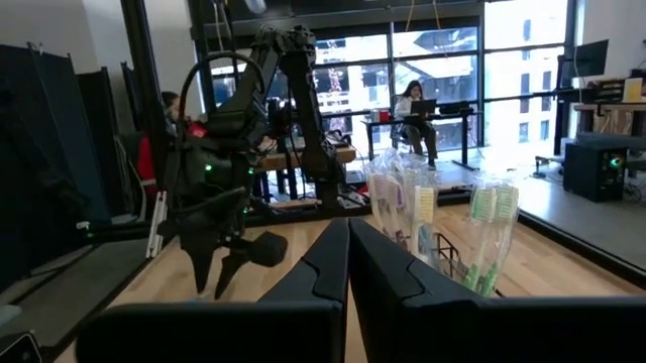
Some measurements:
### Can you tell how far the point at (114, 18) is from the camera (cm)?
348.7 cm

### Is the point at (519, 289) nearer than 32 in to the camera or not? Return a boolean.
true

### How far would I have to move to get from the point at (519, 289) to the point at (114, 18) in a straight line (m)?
4.352 m

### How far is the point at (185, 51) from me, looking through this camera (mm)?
3466 mm

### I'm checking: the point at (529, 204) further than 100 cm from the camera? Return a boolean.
true

